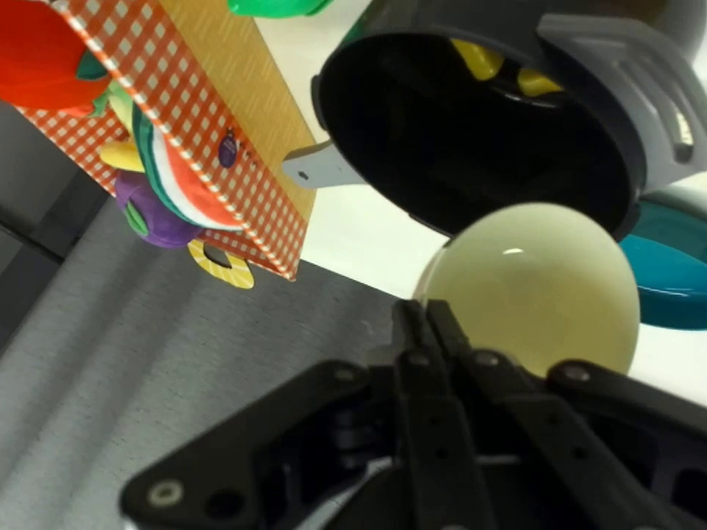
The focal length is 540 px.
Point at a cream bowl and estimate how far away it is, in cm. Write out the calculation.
Position in the image: (545, 286)
Opposite edges: (446, 245), (638, 329)
Apparent size = sqrt((638 - 446)^2 + (329 - 245)^2) = 210 px
Actual size ≈ 6.9 cm
Depth = focal length * actual size / apparent size = 540 * 6.9 / 210 = 17.7 cm
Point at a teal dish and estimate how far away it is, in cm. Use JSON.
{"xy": [693, 286], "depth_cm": 31.7}
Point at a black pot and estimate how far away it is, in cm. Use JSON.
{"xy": [434, 146], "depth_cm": 24.3}
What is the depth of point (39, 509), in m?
1.132
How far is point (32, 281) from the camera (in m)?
2.256
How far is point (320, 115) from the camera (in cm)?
21.2
